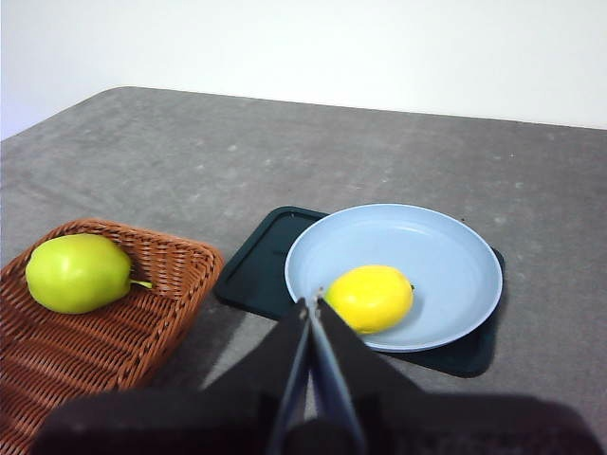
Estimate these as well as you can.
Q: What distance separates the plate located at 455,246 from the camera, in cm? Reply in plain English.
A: The range from the camera to the plate located at 455,246 is 43.2 centimeters.
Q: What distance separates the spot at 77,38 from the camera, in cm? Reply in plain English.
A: The range from the camera to the spot at 77,38 is 94.2 centimeters.
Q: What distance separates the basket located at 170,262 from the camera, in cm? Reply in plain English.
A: The range from the camera to the basket located at 170,262 is 40.7 centimeters.
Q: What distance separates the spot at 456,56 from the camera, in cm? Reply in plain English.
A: The range from the camera to the spot at 456,56 is 66.4 centimeters.
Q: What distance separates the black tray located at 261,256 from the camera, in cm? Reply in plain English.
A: The range from the camera to the black tray located at 261,256 is 46.4 centimeters.
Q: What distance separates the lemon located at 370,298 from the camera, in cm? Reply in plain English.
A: The range from the camera to the lemon located at 370,298 is 33.9 centimeters.
